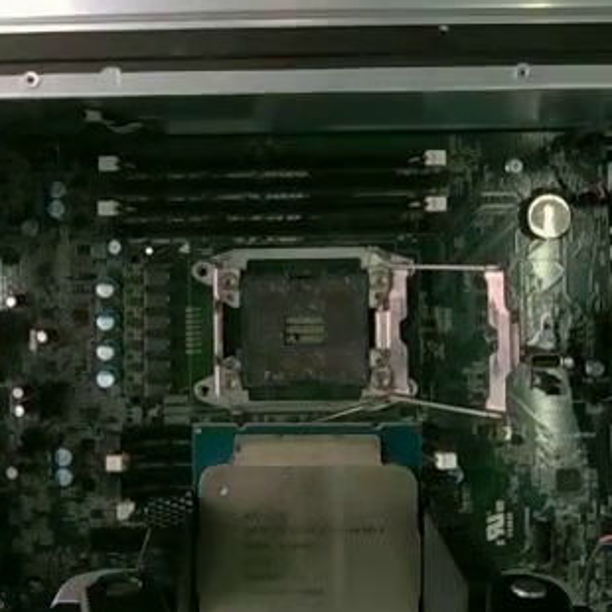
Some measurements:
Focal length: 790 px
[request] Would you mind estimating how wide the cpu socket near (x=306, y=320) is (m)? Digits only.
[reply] 0.086
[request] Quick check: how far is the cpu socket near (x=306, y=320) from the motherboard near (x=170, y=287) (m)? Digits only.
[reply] 0.065
